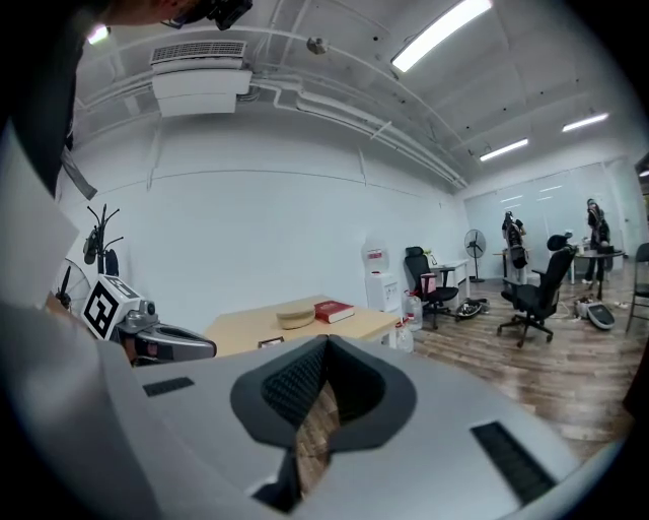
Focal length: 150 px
The distance from the camera to the spot at (343, 131) is 6.5 ft.
The real-world distance between the spot at (343, 131) and the spot at (364, 254) is approximately 6.5 ft.
The 3D distance between the spot at (438, 203) and the spot at (402, 163) comes to 4.7 ft.
From the spot at (351, 286) to the spot at (444, 298) it is 4.2 ft.
